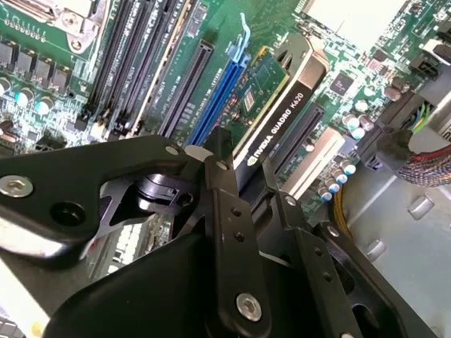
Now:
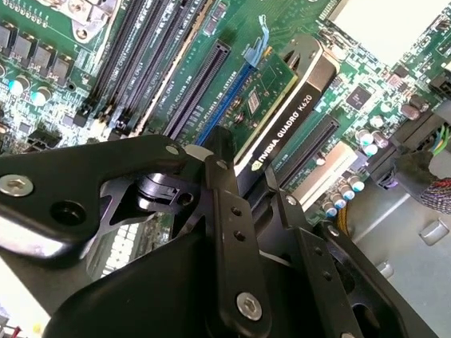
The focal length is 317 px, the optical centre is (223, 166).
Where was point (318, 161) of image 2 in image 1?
[307, 147]
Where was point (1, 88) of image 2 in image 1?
[9, 101]
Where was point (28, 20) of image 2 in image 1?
[27, 36]
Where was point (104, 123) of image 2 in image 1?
[103, 125]
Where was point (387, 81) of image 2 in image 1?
[367, 66]
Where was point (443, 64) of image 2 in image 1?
[420, 45]
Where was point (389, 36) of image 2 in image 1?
[363, 22]
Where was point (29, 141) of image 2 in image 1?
[37, 147]
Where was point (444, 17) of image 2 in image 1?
[416, 0]
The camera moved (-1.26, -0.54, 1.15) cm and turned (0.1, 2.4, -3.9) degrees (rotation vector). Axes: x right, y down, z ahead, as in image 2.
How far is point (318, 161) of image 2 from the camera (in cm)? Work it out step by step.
Match in image 1: (307, 147)
Lens distortion: small
With the camera's turn undone = (307, 147) rotated by (-0.1, -2.4, 3.9) degrees = (294, 153)
Disparity in x = 294 - 318 = -24 px
Pixels from centre = 294 - 223 = 71 px
Depth = (focal length · move right - pixels from centre · move ahead) / disparity = (317 · (-1.26) - 71 · 1.15) / (-24) = (-399.42 - 81.65) / (-24) = -481.07 / (-24) = 20.0 cm
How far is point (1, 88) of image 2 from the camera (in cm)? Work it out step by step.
Match in image 1: (9, 101)
Lens distortion: small
With the camera's turn undone = (9, 101) rotated by (-0.1, -2.4, 3.9) degrees = (-6, 84)
Disparity in x = -6 - 1 = -7 px, too small to triangulate
Estimated depth ≈ 18.3 cm
